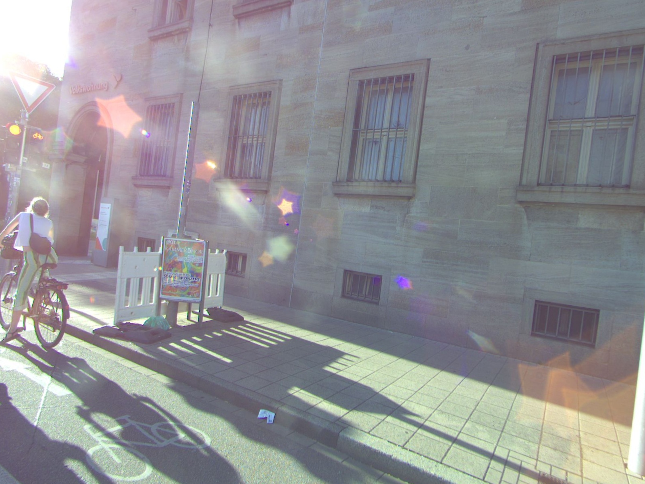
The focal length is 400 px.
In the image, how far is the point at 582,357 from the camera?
220 inches

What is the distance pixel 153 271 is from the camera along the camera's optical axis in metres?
5.72

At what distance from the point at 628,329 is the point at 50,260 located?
7566mm

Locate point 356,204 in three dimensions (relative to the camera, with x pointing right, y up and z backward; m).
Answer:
(0.66, 0.69, -7.74)

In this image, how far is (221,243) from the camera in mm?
9569

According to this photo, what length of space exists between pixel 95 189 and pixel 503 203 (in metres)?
14.2

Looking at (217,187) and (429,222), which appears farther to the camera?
(217,187)

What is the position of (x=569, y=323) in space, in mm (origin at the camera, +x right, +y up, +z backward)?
(3684, -1172, -5875)

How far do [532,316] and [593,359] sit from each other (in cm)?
93

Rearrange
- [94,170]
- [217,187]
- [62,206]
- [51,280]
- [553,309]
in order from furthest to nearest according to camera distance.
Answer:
[94,170] → [62,206] → [217,187] → [553,309] → [51,280]

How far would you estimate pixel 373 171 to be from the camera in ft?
26.1

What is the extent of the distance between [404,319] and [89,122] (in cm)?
1264

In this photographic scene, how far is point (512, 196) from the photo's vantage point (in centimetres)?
629

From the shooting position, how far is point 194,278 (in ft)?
19.1

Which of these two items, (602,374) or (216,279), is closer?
(602,374)

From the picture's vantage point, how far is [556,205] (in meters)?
5.90

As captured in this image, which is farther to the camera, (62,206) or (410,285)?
(62,206)

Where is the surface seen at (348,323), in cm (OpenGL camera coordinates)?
(50, -148, -747)

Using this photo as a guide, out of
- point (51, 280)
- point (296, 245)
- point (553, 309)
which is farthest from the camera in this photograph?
point (296, 245)

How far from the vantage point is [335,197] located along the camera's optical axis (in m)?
7.98

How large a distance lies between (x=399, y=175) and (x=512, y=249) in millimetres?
2289

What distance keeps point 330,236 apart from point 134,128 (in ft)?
24.4

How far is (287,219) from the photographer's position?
857 centimetres
